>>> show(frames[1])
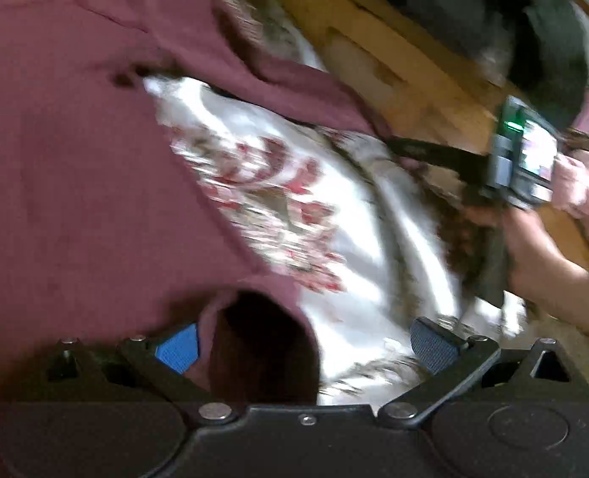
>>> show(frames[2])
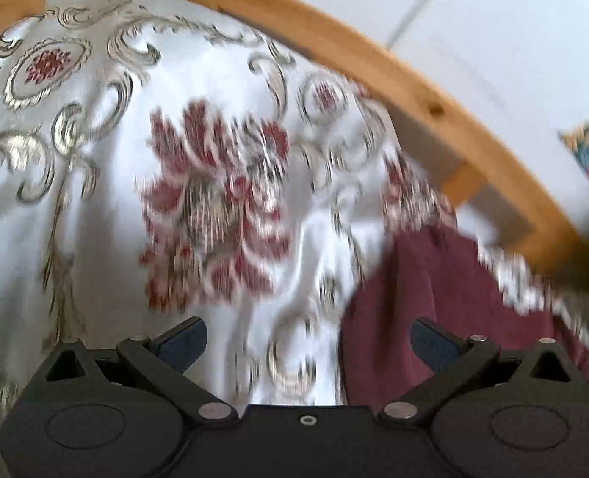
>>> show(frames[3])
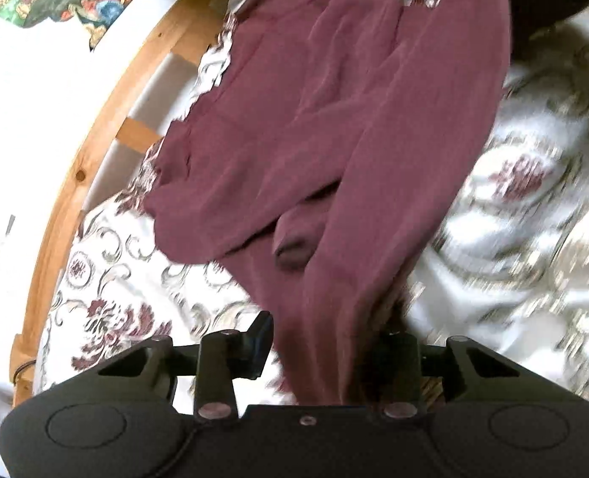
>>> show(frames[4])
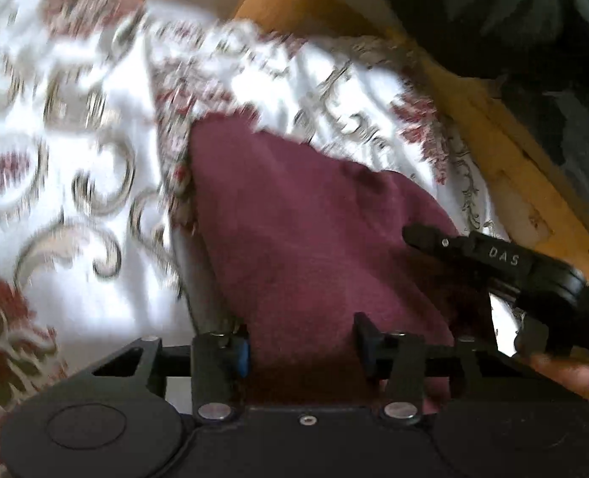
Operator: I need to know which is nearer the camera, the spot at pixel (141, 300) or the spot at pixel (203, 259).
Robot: The spot at pixel (141, 300).
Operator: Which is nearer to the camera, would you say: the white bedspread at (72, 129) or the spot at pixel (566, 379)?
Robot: The spot at pixel (566, 379).
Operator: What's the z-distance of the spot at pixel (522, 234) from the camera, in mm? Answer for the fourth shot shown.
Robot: Approximately 444 millimetres.
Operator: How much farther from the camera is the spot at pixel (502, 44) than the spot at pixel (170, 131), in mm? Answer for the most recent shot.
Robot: Approximately 56 millimetres.
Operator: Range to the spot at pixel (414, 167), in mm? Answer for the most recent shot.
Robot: Approximately 383 millimetres.
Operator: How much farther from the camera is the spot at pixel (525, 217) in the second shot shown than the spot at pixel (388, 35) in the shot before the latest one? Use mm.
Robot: 169 millimetres.
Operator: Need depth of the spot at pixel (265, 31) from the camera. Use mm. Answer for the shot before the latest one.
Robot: Approximately 362 millimetres.
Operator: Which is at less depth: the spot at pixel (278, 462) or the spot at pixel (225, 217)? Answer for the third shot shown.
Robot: The spot at pixel (278, 462).
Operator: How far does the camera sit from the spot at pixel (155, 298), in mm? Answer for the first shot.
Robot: Approximately 151 millimetres.
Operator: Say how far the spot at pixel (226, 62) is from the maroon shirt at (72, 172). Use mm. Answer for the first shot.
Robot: Approximately 198 millimetres.
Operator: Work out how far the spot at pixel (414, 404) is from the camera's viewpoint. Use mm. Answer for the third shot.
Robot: Approximately 60 millimetres.
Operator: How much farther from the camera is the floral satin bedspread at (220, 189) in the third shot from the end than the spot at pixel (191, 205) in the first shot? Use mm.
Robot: 34 millimetres.
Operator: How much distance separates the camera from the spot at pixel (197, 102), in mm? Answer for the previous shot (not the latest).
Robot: Approximately 446 millimetres.
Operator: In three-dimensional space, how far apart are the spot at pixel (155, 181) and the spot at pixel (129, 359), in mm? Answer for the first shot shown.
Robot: Approximately 147 millimetres.
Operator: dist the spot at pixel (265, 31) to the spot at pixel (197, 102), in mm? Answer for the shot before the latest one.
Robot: Approximately 154 millimetres.
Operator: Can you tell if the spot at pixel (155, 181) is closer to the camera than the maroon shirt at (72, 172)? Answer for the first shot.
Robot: No.
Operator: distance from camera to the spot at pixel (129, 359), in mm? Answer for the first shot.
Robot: Approximately 79 millimetres.
